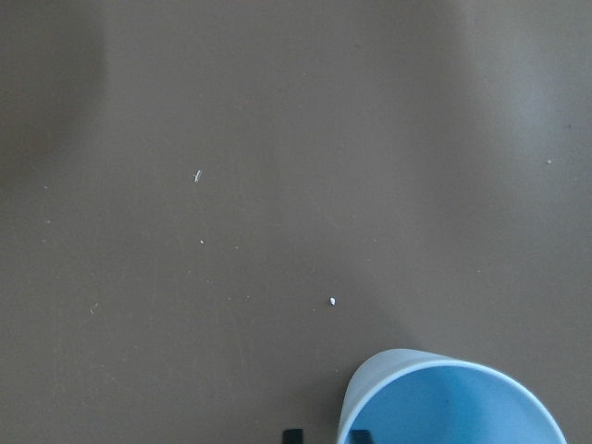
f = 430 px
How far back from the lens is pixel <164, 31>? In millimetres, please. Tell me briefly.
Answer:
About 252 millimetres from the camera.
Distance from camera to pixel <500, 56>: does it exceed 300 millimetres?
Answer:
No.
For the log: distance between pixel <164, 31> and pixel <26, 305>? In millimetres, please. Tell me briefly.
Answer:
Around 173 millimetres, point to point.
